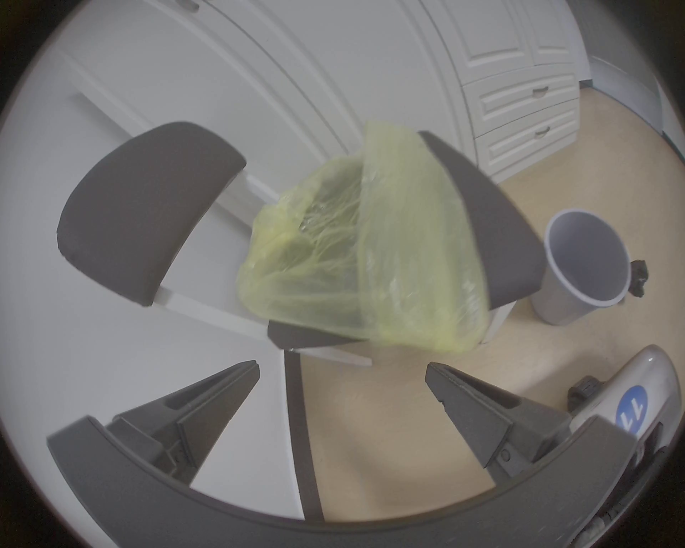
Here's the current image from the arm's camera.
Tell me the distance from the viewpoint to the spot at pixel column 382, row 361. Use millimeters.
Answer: Its depth is about 570 millimeters.
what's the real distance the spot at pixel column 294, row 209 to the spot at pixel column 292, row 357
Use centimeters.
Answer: My estimate is 64.9 centimeters.
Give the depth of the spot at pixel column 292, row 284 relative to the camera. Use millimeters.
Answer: The depth is 171 millimeters.
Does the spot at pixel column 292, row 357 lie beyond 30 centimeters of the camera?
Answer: Yes.
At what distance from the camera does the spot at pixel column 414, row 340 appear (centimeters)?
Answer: Its depth is about 10.7 centimeters.
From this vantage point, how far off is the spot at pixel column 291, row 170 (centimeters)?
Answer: Approximately 47.1 centimeters.
